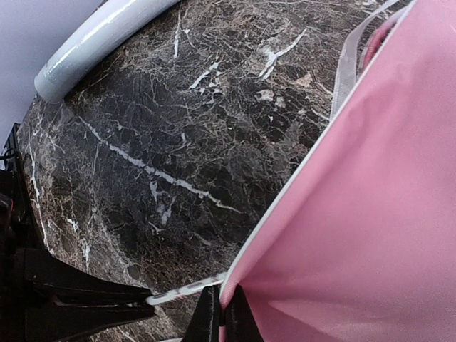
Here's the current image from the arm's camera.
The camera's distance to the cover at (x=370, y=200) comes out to 13.5 cm.
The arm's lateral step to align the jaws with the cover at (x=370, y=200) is 9.4 cm to the right.
